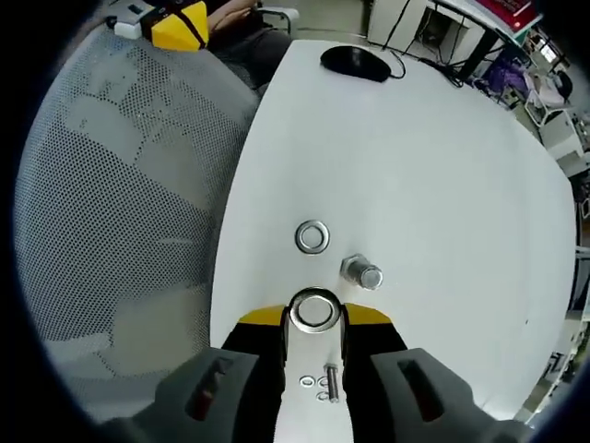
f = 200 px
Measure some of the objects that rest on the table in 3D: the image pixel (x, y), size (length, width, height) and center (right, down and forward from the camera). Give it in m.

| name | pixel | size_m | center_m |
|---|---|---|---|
| metal bolt | [355, 269] | [0.024, 0.023, 0.068] | [0.056, 0.043, 0.165] |

